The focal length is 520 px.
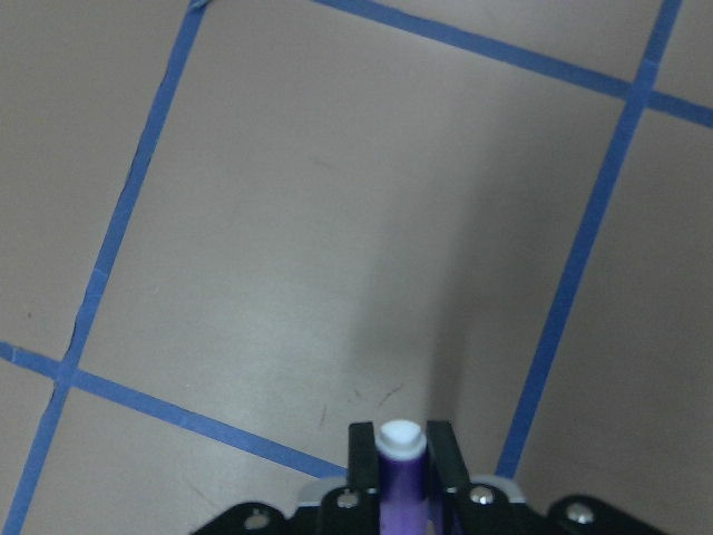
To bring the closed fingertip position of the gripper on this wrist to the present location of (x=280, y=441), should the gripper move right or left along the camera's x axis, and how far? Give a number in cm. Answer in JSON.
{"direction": "left", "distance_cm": 5.5}

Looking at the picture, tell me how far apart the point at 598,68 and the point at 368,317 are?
0.590 feet

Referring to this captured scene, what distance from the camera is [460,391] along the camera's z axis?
273mm

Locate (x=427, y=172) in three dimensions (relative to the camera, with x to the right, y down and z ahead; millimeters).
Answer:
(36, -52, 277)

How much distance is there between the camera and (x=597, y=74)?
10.74 inches

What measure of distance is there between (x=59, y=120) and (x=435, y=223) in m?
0.218

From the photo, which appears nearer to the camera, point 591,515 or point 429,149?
point 591,515

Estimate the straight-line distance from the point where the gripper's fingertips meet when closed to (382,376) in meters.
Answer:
0.116

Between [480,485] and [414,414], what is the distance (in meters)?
0.162

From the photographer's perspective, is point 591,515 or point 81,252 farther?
point 81,252

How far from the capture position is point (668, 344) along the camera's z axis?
0.875 ft

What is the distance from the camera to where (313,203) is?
28.0 cm

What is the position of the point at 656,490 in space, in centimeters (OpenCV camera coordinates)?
(15.3, 11.4, 26.5)

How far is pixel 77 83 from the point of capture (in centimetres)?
29.0

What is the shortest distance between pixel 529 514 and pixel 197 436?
8.57 inches

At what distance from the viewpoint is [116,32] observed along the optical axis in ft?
0.949

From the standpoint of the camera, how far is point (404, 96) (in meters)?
0.279

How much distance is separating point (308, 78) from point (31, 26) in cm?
16.3

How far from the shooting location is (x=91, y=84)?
0.950 ft

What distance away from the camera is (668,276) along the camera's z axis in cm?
26.8

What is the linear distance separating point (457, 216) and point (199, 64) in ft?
0.541

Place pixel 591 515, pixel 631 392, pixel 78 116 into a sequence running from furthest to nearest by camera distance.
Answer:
1. pixel 78 116
2. pixel 631 392
3. pixel 591 515

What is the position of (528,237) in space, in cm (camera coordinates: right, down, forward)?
(8.9, -1.7, 27.3)

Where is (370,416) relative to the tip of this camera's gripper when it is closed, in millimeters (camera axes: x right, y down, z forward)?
(-7, 21, 115)

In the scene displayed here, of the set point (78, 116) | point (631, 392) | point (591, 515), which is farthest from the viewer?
point (78, 116)

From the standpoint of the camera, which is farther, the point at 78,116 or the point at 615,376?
the point at 78,116

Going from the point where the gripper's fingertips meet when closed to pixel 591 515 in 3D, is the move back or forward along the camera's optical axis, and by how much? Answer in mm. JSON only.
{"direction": "back", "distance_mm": 57}
